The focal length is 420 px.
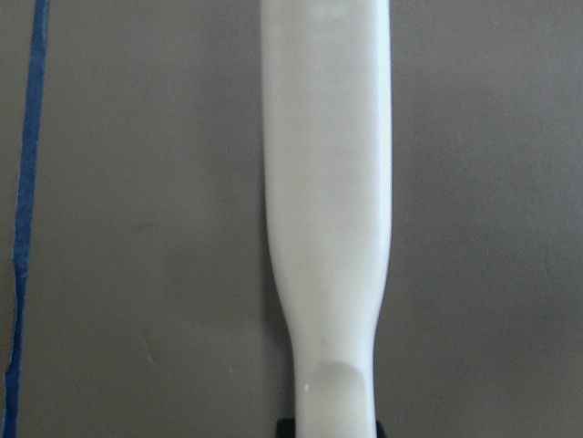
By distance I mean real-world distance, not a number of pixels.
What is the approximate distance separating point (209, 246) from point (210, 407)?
0.286 ft

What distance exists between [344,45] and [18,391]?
0.251 meters

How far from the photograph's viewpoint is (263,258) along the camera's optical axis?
23.0cm

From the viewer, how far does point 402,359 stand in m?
0.224

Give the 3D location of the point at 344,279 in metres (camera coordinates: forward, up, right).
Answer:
(0.140, -0.021, 0.017)

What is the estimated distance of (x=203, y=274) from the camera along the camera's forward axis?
0.232m

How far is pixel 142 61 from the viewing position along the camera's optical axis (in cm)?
23.8

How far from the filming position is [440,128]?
227mm

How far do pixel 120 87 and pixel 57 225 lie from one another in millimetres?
86

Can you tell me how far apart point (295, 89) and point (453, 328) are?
0.503 ft

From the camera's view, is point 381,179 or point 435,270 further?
point 435,270

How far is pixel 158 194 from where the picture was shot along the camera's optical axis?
0.235 meters

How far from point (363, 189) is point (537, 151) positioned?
0.443ft

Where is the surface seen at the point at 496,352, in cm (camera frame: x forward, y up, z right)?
(22.2, -7.1, 10.7)

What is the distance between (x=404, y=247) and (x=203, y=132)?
127 millimetres

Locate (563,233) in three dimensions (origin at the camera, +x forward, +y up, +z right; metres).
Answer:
(0.221, -0.008, 0.143)

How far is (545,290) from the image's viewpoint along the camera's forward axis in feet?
0.725

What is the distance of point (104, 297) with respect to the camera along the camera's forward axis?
0.235 meters

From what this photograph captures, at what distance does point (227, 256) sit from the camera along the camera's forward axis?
231 millimetres

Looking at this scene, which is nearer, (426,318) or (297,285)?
(297,285)
